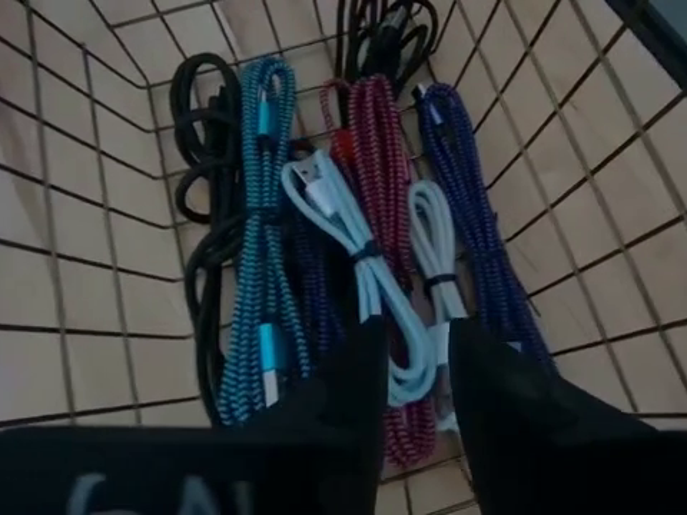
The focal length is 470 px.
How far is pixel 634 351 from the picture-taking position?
7.89 inches

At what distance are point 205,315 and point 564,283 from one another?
0.167 meters

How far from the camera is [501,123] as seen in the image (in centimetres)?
24.2

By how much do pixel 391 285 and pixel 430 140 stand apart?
0.283ft

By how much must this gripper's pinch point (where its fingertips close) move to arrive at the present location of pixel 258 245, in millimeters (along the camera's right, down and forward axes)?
(-52, -25, 76)

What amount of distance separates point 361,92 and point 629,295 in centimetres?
15.6

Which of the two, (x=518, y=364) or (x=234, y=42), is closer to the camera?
(x=518, y=364)

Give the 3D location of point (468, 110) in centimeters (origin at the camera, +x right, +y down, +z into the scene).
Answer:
(6.8, -7.9, 24.6)

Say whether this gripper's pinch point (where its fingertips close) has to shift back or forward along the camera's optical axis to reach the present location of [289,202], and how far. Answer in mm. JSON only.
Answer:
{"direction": "forward", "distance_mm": 88}

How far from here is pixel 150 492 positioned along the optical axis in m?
0.036

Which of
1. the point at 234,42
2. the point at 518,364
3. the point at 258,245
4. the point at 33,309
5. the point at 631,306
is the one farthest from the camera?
the point at 234,42

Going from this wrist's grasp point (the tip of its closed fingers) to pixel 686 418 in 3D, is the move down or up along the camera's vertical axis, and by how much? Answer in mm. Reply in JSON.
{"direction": "down", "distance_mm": 51}

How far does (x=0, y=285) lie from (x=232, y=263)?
0.400 feet

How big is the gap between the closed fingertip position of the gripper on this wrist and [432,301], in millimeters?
86

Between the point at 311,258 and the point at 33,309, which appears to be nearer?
the point at 311,258

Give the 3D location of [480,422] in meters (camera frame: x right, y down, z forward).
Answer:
(0.025, 0.030, 0.082)

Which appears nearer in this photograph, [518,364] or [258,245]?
[518,364]

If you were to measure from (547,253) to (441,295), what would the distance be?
6.9 cm

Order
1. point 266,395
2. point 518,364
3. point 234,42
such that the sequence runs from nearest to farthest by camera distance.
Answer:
point 518,364, point 266,395, point 234,42

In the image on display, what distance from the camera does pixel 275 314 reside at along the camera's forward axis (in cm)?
17.4

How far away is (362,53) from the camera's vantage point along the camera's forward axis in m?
0.247

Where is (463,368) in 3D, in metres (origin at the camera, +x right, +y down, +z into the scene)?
(0.024, 0.022, 0.090)

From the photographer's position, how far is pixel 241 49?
27.5 centimetres

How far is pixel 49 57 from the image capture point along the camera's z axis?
29.0 centimetres

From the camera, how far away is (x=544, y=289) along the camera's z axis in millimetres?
215

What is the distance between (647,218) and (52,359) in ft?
0.982

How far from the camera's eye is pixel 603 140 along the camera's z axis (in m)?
0.232
